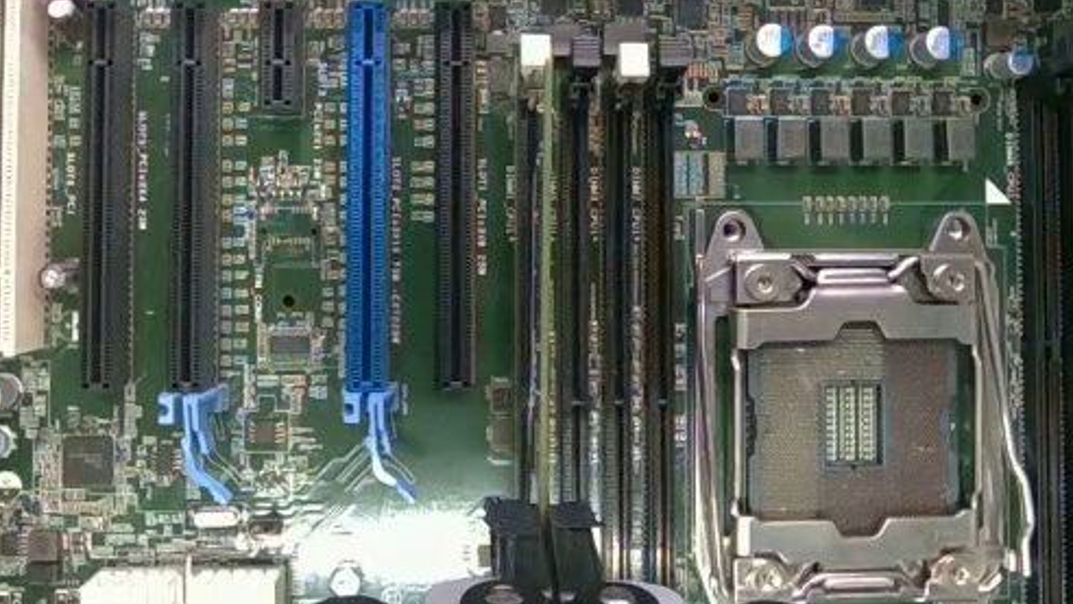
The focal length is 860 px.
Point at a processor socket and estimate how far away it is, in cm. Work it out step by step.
Pixel: (853, 430)
Endpoints: (862, 254), (862, 600)
Apparent size = 600 - 254 = 346 px
True size ≈ 8.3 cm
Distance = focal length · true size / apparent size = 860 · 8.3 / 346 = 20.6 cm
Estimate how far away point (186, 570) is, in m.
0.197
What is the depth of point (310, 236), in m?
0.206
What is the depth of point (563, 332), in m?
0.205
